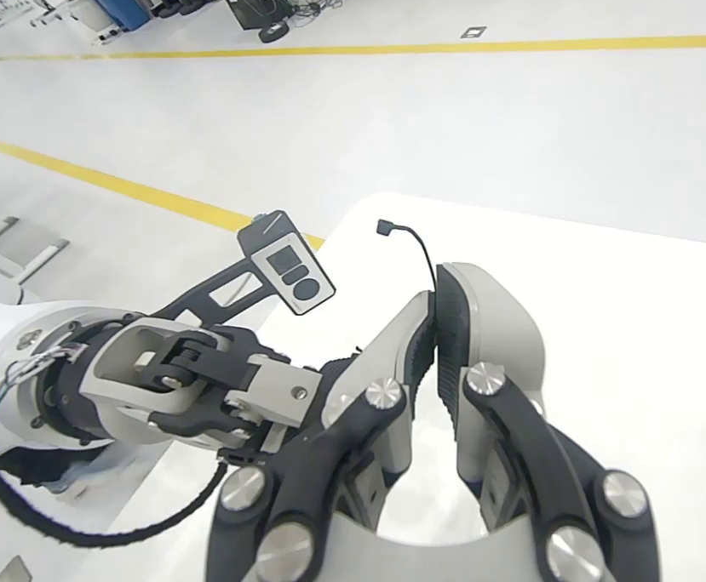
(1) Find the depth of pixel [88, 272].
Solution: 2.16 m.
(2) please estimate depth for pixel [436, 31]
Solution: 2.29 m.
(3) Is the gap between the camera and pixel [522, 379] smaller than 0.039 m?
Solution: No.
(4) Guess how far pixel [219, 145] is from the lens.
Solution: 2.47 m.
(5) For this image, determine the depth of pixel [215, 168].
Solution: 2.32 m.
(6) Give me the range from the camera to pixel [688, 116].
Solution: 1.16 m.
